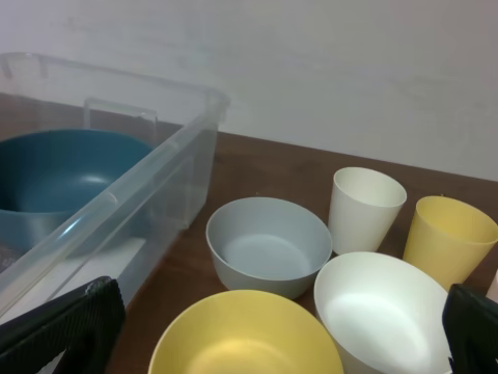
**Shift needed to aim at the yellow bowl seen at (245, 332), excluding any forward motion? I need it in centimetres.**
left 2.6 centimeters / down 14.3 centimeters

**i need the depth for the yellow bowl seen at (245, 332)
I need it in centimetres.**
26.2 centimeters

**Measure the sideways offset of the yellow cup seen at (441, 258) from the jaws. I need it in centimetres.**
right 14.8 centimeters

**How far ahead along the tool axis is the yellow cup seen at (441, 258) from the TCP? I need it in centimetres.**
18.0 centimeters

**Looking at the image, does the white bowl seen at (379, 297) sit to the right of the end effector? (Y/N)**
Y

**how far is the dark blue bowl seen at (30, 178) in front of gripper along the direction its pointing
I need it in centimetres.**
25.0 centimeters

**Is the grey bowl seen at (268, 237) at a distance of less than 22 centimeters from the tips of the gripper fingers? (Y/N)**
N

